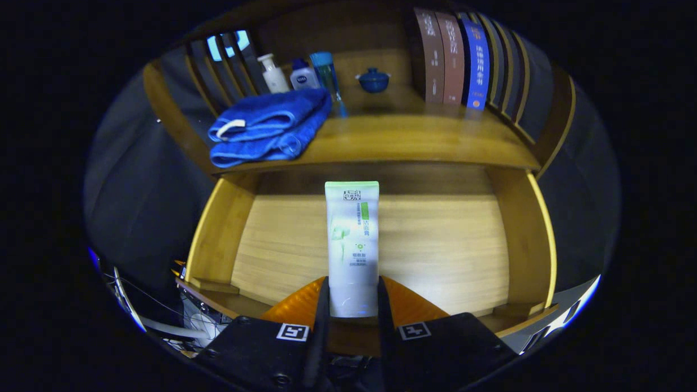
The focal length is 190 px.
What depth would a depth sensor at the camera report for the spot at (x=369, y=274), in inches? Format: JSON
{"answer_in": 4.7}
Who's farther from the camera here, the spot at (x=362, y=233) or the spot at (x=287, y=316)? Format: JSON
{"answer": "spot at (x=362, y=233)"}
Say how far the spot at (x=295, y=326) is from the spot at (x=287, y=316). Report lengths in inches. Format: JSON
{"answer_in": 0.7}
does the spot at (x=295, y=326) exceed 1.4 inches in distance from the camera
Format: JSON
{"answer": true}
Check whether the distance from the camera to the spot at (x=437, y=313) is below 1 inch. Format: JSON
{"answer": false}
